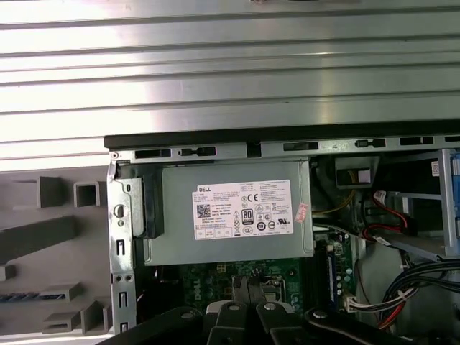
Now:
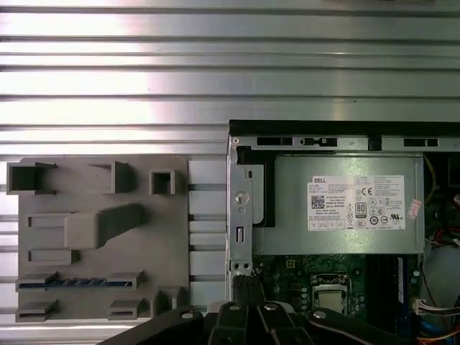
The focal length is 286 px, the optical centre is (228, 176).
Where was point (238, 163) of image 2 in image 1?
[116, 177]
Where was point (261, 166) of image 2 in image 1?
[139, 179]
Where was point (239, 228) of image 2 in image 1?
[120, 242]
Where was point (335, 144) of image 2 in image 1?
[213, 153]
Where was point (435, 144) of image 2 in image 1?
[316, 147]
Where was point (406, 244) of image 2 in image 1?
[295, 248]
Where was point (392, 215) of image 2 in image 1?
[279, 220]
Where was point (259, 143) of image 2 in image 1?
[137, 156]
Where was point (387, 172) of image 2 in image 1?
[272, 177]
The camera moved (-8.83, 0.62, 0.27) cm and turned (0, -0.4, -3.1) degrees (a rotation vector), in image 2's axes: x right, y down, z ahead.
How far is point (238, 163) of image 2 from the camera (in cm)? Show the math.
Same point in image 1: (116, 177)
Lens distortion: small
Without the rotation = (116, 177) rotated by (0, 0.4, 3.1) degrees = (118, 171)
Disparity in x = 118 - 238 = -120 px
Pixels from centre = 118 - 228 = -110 px
Depth = (focal length · move right - pixels from centre · move ahead) / disparity = (286 · (-8.83) - (-110) · 0.27) / (-120) = (-2525.38 - (-29.7)) / (-120) = -2495.68 / (-120) = 20.8 cm
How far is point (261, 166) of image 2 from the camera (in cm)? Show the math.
Same point in image 1: (139, 179)
Lens distortion: small
Without the rotation = (139, 179) rotated by (0, 0.4, 3.1) degrees = (141, 174)
Disparity in x = 141 - 261 = -120 px
Pixels from centre = 141 - 228 = -87 px
Depth = (focal length · move right - pixels from centre · move ahead) / disparity = (286 · (-8.83) - (-87) · 0.27) / (-120) = (-2525.38 - (-23.49)) / (-120) = -2501.89 / (-120) = 20.8 cm
